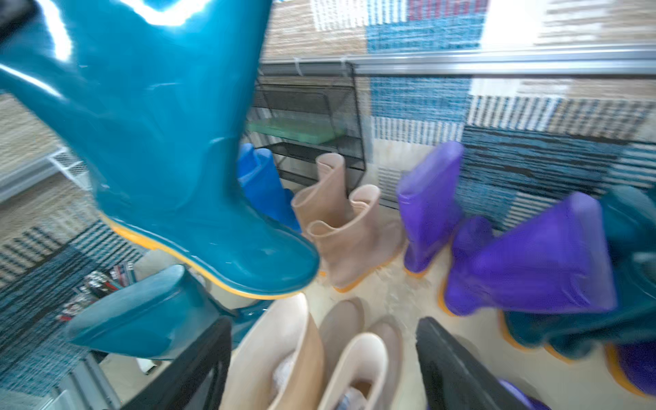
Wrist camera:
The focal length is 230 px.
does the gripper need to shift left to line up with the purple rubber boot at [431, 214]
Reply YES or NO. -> NO
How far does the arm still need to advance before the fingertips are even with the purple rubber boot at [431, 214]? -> Approximately 311 mm.
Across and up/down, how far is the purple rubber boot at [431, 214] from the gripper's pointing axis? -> Right: 195 mm, down: 119 mm.
